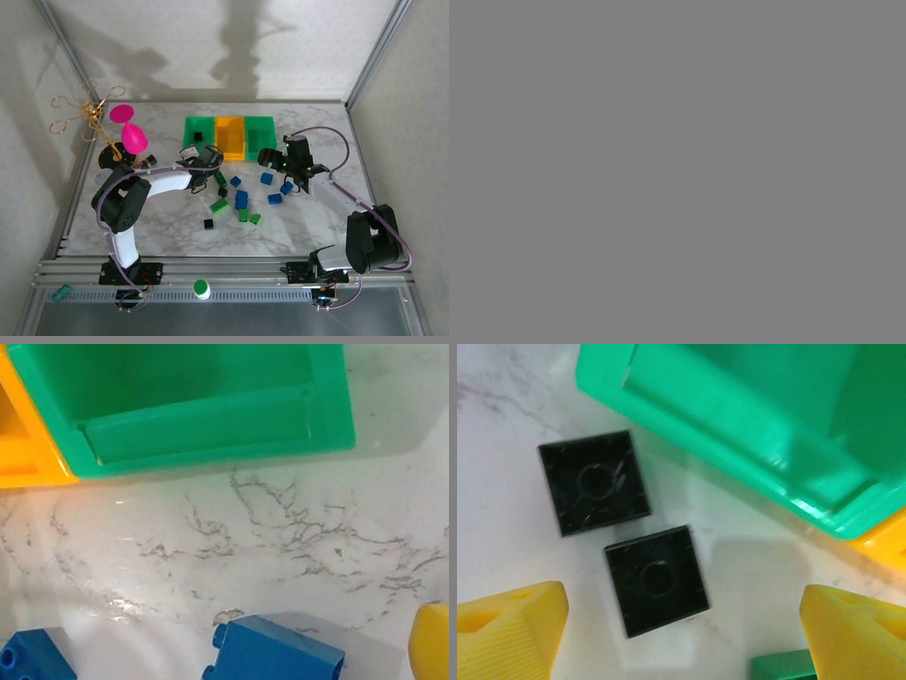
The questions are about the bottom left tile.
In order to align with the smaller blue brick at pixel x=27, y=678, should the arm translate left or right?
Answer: Left
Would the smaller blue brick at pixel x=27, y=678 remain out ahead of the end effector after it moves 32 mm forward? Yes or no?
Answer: Yes
